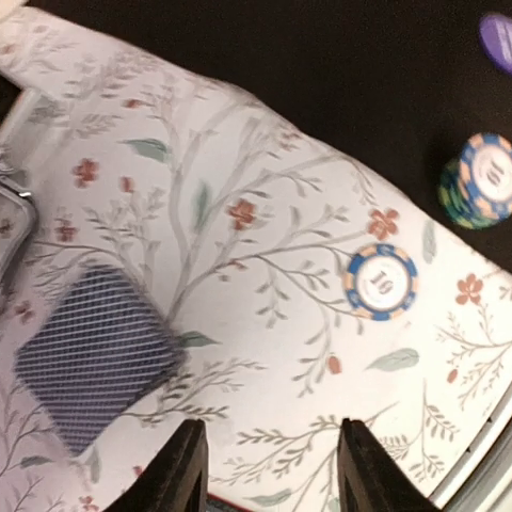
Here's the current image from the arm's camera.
> You're looking through the wrist camera. How would you move to aim straight at the floral cloth @ x=175, y=181? (Unit: cm)
left 5.2 cm, up 4.0 cm
> Please report the distance between the fingertips and the handle @ x=2, y=186. (Unit: cm)
19.1 cm
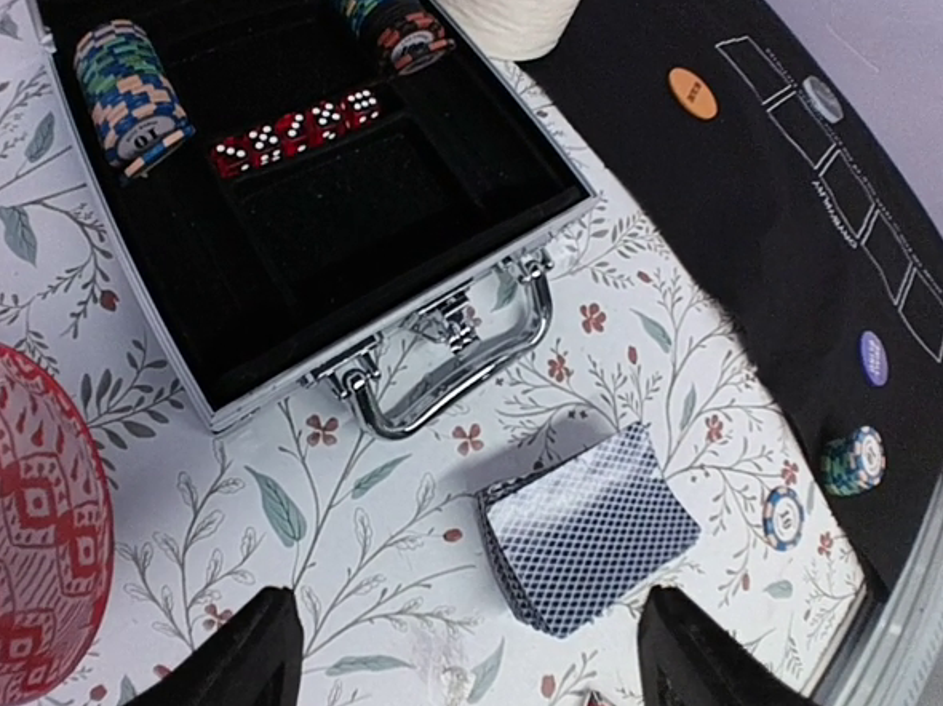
> You're looking through the wrist camera. How would you move to aim straight at the case @ x=275, y=277? (Unit: cm)
left 7.6 cm, up 2.3 cm
> Please report the distance between the fingertips and the floral cloth @ x=304, y=503. (Unit: cm)
12.5 cm
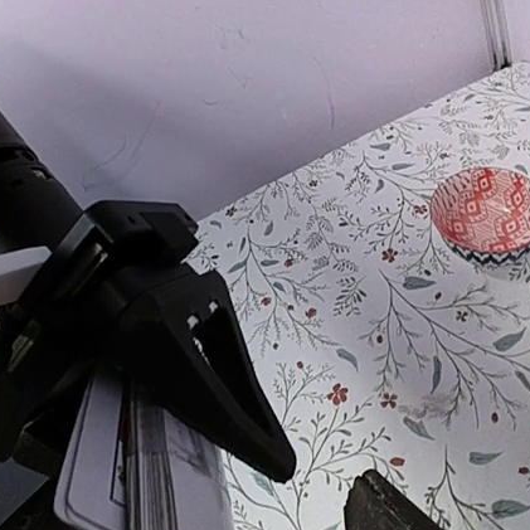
> Please report the distance between the fingertips and the pink patterned dish @ x=489, y=212. (Unit: cm)
41.6 cm
